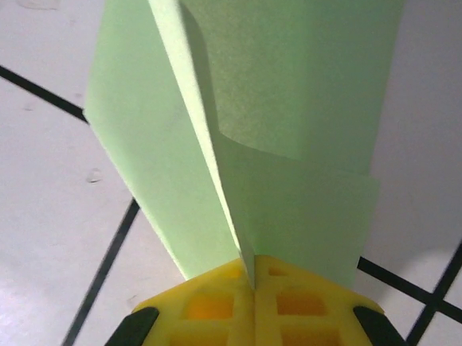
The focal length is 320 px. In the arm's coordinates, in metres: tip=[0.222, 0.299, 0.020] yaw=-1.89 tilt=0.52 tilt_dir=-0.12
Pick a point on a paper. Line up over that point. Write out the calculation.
Paper: pixel (295, 83)
Spot straight below the gripper: (257, 263)
Error right in the image ~ 0.015 m
Error up in the image ~ 0.058 m
Image right, in the arm's axes = (cos(yaw), sin(yaw)) = (cos(-1.89), sin(-1.89)) = (-0.314, -0.949)
Image up, in the arm's axes = (-sin(yaw), cos(yaw)) = (0.949, -0.314)
Move = error right * image right + error up * image up = 0.015 * (-0.314, -0.949) + 0.058 * (0.949, -0.314) = (0.050, -0.032) m
New position = tip + move = (0.222, 0.299) + (0.050, -0.032) = (0.272, 0.267) m
Length of the move = sqrt(0.050**2 + (-0.032)**2) = 0.059 m
Lined up before the move (within 0.02 m)? 0.059 >= 0.02, so no
